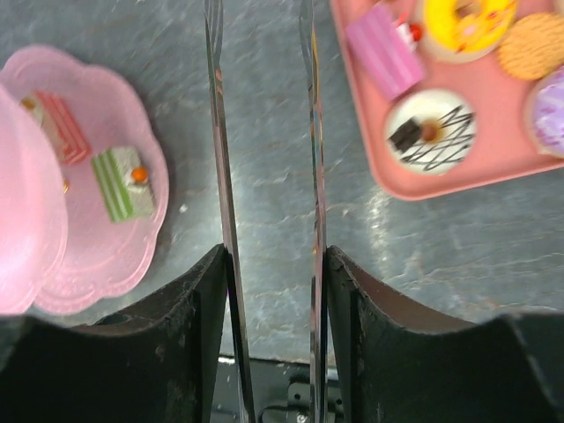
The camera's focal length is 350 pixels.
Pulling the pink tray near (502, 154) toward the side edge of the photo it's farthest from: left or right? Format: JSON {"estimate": "left"}
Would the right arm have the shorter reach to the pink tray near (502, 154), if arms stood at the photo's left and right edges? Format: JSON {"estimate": "yes"}
